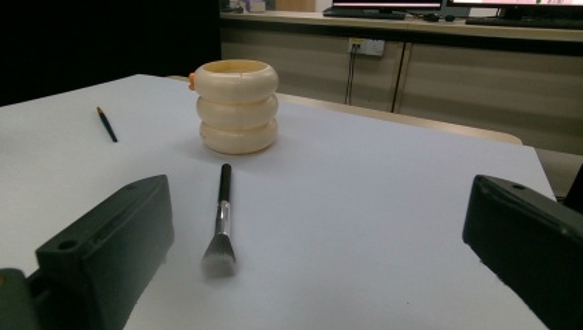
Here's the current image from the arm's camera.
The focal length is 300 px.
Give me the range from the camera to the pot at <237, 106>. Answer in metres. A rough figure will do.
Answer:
0.34 m.
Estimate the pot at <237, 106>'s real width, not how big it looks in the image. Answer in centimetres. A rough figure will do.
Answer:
10 cm.
